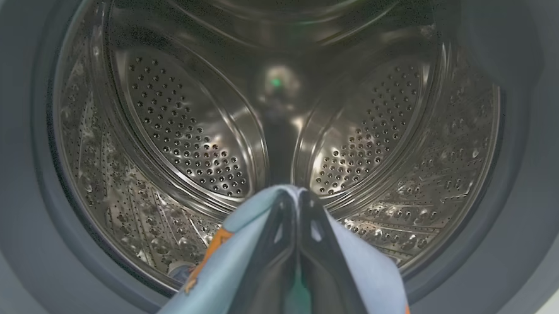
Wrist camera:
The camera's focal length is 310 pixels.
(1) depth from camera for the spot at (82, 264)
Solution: Its depth is about 213 mm.
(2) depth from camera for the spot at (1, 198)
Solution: Its depth is about 165 mm.
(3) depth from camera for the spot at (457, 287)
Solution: Its depth is about 200 mm.
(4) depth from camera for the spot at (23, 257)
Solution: Its depth is about 170 mm.
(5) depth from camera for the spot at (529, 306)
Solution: Its depth is about 154 mm.
